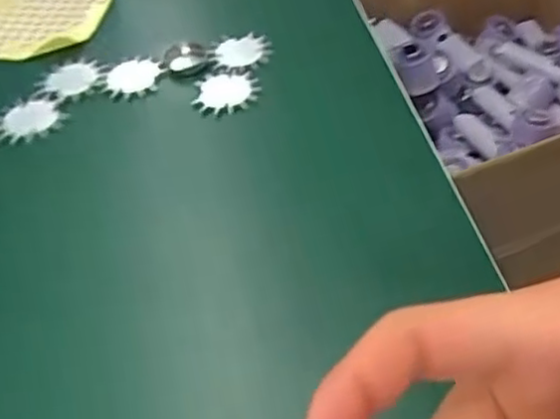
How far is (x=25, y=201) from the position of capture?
18.15 inches

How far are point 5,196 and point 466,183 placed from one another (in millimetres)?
522

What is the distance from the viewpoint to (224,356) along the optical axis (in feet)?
1.648

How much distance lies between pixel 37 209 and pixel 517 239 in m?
0.666

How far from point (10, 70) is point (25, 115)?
7.2cm

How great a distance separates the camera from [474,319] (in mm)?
169

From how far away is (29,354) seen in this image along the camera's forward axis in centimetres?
49.9

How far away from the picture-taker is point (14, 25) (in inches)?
21.59

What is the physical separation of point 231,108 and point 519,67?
2.495 feet

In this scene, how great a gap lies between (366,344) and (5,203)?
345 mm

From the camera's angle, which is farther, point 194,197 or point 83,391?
point 83,391

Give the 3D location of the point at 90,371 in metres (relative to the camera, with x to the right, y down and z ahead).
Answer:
(-0.127, 0.113, 0.507)

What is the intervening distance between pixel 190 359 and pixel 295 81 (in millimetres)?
211

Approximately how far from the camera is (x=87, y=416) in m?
0.514

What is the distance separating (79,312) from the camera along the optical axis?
0.491 metres

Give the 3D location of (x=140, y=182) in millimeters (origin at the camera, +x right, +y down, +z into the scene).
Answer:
(-85, -18, 462)

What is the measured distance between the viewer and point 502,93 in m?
1.063

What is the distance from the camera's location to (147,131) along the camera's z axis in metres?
0.464

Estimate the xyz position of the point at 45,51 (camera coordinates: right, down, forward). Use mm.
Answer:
(-160, -113, 521)
